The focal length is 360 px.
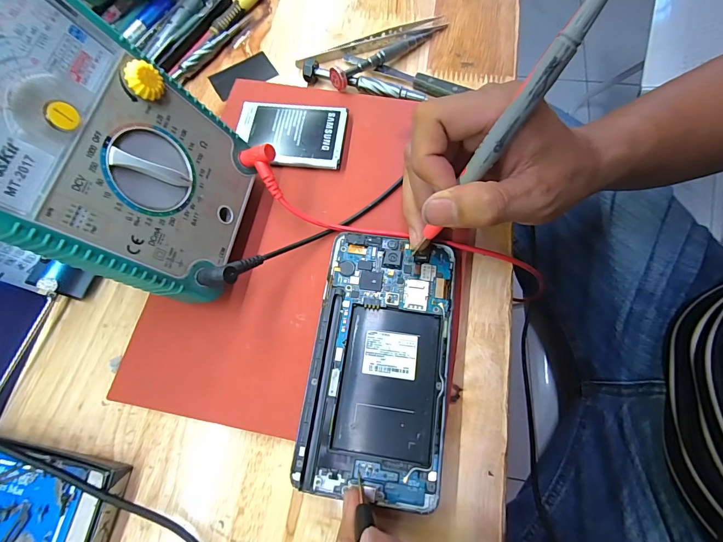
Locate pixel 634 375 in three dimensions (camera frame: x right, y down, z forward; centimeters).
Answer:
(27.3, 10.4, 36.2)

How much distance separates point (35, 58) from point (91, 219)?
0.220ft

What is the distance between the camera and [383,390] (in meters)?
0.205

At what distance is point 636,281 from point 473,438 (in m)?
0.307

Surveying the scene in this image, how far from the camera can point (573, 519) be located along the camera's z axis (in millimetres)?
339

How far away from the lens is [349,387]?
20.6cm

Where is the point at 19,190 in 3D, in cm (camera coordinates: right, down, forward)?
(-13.5, -3.2, 14.3)

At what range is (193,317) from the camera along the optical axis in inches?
8.81

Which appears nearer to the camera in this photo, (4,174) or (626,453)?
(4,174)

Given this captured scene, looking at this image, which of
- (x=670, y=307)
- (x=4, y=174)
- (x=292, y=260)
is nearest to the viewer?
(x=4, y=174)

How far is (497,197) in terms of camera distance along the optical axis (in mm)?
171

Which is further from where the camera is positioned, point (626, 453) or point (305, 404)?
point (626, 453)

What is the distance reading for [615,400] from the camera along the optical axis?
1.213 feet

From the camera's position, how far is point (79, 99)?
0.157 metres

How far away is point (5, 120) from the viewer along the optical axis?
0.457 feet

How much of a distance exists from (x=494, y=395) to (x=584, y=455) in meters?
0.243

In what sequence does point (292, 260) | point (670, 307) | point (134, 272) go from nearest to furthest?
point (134, 272) → point (292, 260) → point (670, 307)

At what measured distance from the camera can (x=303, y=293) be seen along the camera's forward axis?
0.749 ft

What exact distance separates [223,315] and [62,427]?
0.369ft

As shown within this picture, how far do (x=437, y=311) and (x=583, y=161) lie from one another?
0.372 feet

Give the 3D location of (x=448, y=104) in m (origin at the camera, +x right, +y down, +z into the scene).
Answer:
(0.041, -0.078, 0.170)

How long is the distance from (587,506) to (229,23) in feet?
1.791

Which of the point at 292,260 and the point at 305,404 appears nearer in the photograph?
the point at 305,404
